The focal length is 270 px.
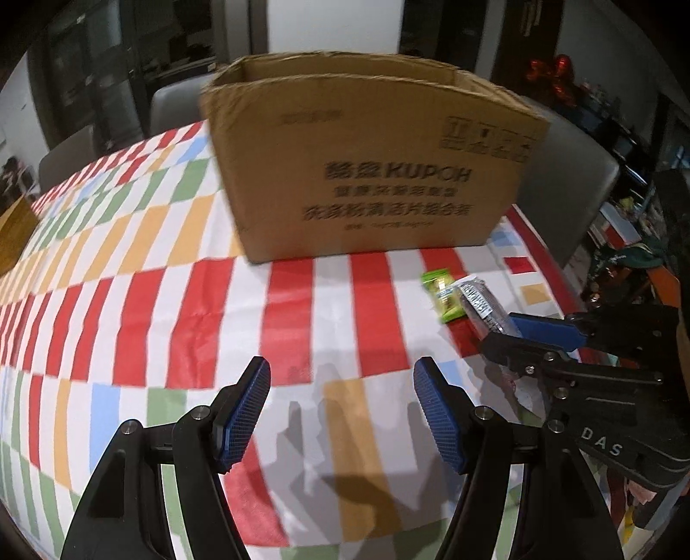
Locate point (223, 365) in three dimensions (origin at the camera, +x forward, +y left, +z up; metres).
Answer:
(0.167, 0.083, -0.051)

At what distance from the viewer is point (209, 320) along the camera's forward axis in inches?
7.31

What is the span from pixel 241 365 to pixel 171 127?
0.69 m

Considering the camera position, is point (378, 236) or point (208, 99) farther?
point (378, 236)

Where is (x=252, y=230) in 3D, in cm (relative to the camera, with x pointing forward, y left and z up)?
(18.1, 6.5, 4.5)

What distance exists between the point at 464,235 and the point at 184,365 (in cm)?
25.8

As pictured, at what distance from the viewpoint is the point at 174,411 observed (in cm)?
14.5

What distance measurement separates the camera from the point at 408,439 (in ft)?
0.48

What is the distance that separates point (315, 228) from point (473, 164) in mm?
124

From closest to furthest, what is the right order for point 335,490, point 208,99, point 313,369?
point 208,99 → point 335,490 → point 313,369

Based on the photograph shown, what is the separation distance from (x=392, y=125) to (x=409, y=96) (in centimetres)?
2.1

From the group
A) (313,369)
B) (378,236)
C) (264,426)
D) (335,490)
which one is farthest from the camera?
(378,236)

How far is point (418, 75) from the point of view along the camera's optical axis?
19.9cm

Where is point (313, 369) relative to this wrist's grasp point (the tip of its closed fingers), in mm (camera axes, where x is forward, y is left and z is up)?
(40, 19, -16)

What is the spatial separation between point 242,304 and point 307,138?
13.0 cm

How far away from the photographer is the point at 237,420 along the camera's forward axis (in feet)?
0.25

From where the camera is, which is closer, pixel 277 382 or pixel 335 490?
pixel 335 490

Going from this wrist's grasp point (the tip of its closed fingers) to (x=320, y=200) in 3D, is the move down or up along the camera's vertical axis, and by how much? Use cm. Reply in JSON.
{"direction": "up", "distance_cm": 9.6}

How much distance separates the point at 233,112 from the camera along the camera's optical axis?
10.3cm

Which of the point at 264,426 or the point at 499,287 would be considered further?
the point at 499,287

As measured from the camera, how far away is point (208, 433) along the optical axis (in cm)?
6.9

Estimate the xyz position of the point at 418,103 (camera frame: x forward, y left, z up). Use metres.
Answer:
(0.113, -0.042, 0.103)

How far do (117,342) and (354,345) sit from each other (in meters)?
0.20

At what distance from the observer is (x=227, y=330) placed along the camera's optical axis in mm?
182

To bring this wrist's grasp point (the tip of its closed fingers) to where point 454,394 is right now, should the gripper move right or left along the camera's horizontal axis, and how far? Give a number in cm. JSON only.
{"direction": "right", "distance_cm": 4.2}

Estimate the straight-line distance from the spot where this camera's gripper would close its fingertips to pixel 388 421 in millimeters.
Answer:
59

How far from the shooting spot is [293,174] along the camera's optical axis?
14.6cm
